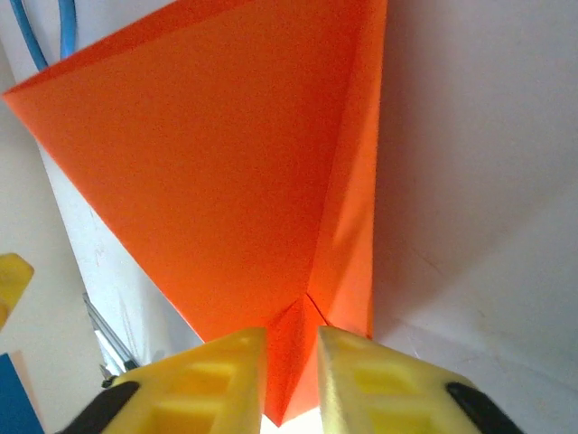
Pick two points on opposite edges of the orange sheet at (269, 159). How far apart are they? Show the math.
Real size ~ 7.8 cm
Edges: (141, 265), (381, 68)
Apparent size = sqrt((381 - 141)**2 + (265 - 68)**2) = 310 px
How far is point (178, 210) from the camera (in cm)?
8.9
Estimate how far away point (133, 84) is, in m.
0.069
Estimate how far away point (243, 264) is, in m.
0.108
